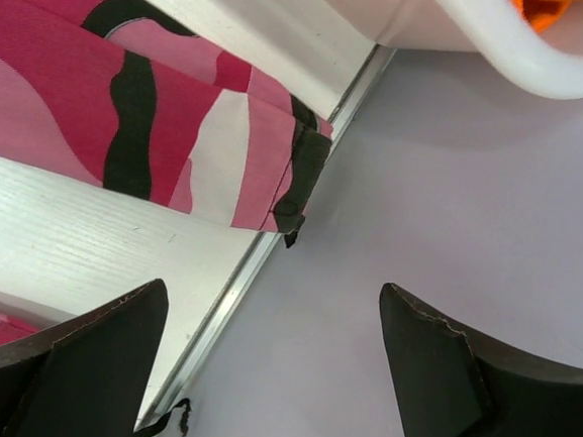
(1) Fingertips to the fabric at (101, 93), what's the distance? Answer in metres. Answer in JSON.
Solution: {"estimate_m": 0.153}
